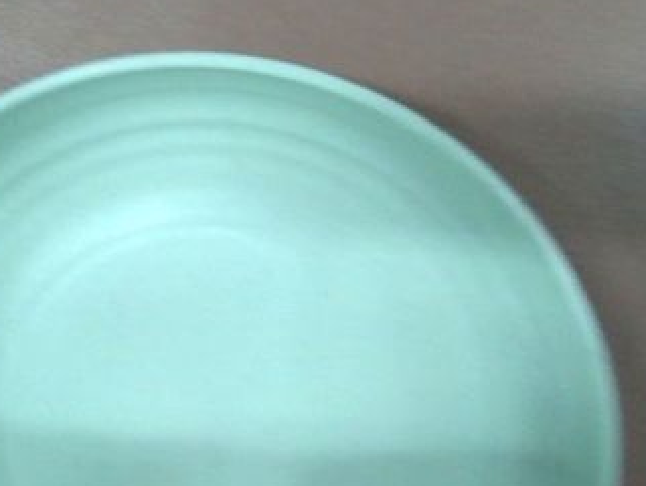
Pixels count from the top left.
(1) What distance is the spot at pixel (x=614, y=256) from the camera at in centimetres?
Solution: about 20.2 centimeters
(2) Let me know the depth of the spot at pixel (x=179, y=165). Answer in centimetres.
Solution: about 19.1 centimeters
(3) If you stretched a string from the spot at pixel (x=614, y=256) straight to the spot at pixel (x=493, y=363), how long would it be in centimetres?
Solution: about 4.1 centimeters
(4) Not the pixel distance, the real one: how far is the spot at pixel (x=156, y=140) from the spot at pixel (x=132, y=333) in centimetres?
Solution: about 5.0 centimeters
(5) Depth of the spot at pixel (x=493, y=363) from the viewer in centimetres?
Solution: about 19.5 centimeters
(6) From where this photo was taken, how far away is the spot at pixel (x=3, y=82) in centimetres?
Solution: about 19.4 centimeters
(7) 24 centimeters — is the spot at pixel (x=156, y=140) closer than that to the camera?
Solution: yes
